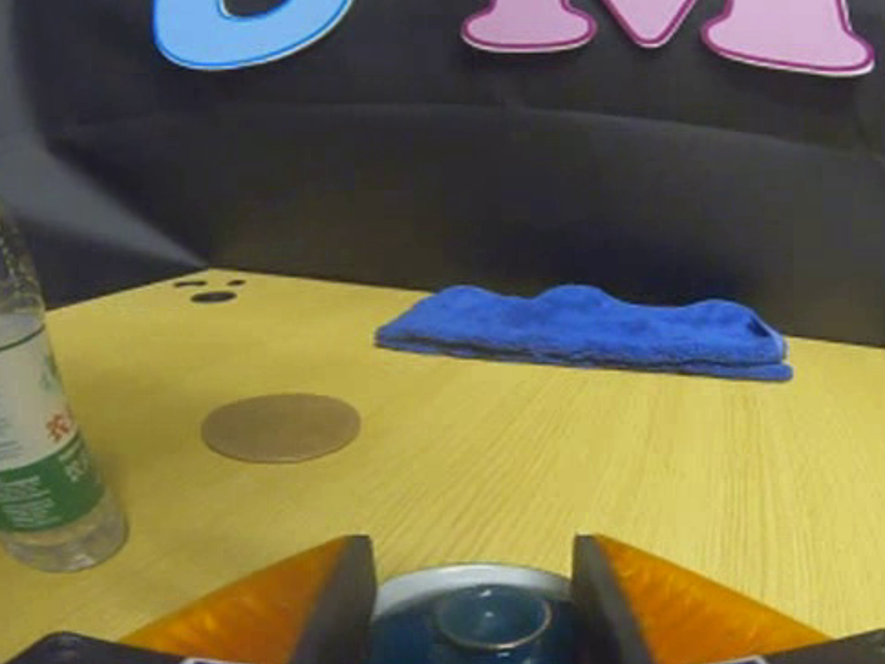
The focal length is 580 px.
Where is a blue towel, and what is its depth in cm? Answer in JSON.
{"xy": [573, 328], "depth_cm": 48.3}
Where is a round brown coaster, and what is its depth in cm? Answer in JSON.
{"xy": [273, 428], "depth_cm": 32.6}
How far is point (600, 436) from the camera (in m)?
0.34
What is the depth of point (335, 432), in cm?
32.9
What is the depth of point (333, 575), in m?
0.12
